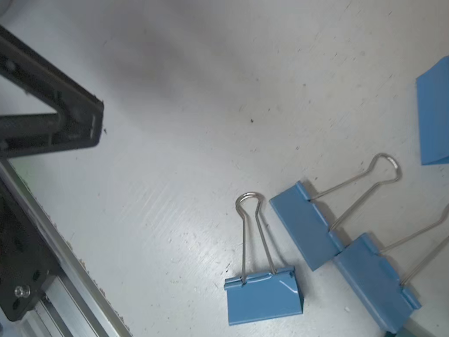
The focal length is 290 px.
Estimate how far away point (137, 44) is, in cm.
24.2
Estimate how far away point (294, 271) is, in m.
0.187
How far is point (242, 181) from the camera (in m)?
0.207
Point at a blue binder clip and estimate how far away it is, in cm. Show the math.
Position in the image: (314, 236)
Edge pixels: (290, 236), (398, 165)
Span in the image = √((398 − 290)² + (236 − 165)²) = 129 px
Actual span ≈ 7.6 cm
Distance from the camera = focal length × actual span ÷ span in the image = 290 × 7.6 ÷ 129 = 17.1 cm
